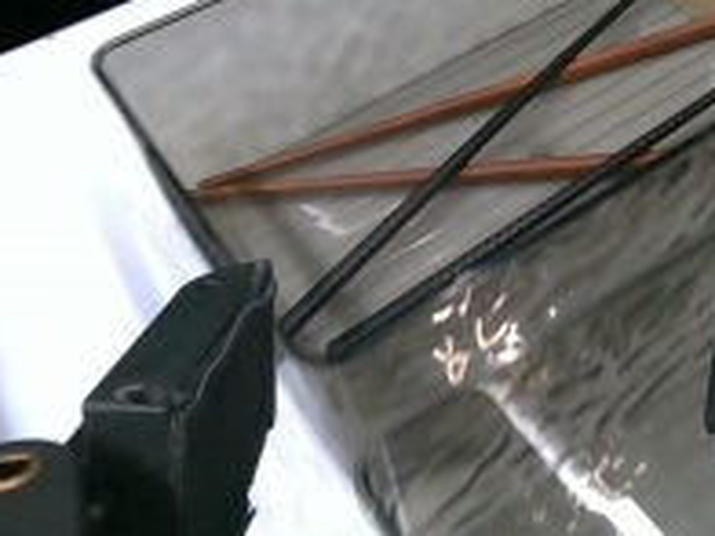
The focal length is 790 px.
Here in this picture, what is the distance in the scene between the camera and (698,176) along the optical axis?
20.8cm

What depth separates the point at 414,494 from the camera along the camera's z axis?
185 mm

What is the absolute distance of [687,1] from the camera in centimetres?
34.8

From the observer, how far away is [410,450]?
6.70 inches

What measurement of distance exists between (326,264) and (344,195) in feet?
0.109

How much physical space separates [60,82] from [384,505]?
1.014ft

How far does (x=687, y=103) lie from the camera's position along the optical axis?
307 millimetres

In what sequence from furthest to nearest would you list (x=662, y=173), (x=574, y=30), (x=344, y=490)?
1. (x=574, y=30)
2. (x=344, y=490)
3. (x=662, y=173)

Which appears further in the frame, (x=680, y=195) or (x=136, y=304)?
(x=136, y=304)

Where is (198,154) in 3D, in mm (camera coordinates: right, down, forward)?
(-61, -44, 314)

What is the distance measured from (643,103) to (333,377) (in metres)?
0.203

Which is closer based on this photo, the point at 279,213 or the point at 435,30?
the point at 279,213

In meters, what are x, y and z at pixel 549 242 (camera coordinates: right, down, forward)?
(0.046, -0.006, 0.188)

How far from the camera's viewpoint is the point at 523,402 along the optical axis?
0.189 metres

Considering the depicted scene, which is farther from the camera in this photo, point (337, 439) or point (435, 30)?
point (435, 30)

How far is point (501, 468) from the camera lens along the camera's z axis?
209mm

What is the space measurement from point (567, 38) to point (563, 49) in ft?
0.054

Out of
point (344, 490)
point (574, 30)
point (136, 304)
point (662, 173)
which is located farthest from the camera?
point (574, 30)

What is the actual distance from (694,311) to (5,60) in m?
0.354

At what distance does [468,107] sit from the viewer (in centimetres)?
32.3

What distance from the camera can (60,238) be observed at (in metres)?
0.323

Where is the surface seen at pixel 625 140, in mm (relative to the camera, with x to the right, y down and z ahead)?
(105, -50, 300)

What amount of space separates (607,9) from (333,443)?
0.245 m
